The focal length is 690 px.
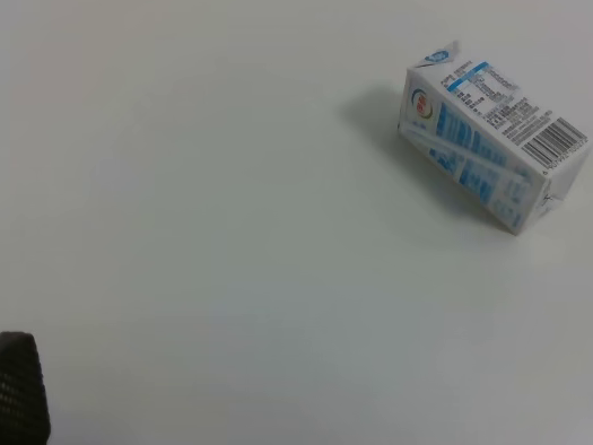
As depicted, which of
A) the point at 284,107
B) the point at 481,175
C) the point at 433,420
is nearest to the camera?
the point at 433,420

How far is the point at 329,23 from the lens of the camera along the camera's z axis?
0.511 meters

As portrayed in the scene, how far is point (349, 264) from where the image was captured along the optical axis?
40.7cm

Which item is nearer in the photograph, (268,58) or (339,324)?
(339,324)

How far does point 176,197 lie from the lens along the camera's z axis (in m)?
0.435

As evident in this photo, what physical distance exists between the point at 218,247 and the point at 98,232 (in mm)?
75

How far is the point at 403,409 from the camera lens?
1.186ft

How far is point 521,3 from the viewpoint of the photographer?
20.24 inches

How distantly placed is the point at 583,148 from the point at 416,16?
19.3cm

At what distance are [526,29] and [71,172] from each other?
13.14 inches

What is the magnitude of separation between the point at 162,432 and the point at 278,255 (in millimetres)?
118

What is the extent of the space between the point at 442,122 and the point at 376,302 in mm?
113

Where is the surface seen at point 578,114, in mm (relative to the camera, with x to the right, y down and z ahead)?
(187, -72, 459)

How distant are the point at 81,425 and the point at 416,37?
340 mm

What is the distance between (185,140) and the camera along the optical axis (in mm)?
458

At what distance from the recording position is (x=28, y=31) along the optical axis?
0.515 metres

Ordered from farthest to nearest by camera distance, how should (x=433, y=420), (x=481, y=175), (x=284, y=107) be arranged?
(x=284, y=107) → (x=481, y=175) → (x=433, y=420)

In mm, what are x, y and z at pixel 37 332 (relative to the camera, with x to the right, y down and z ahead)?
(-145, 62, 391)

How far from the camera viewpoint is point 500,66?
1.585ft

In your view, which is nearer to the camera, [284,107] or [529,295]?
[529,295]

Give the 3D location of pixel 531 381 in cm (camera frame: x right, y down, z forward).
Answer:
(12.4, 8.4, 36.8)

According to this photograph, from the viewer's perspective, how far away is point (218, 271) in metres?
0.407

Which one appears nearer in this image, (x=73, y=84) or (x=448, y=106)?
(x=448, y=106)
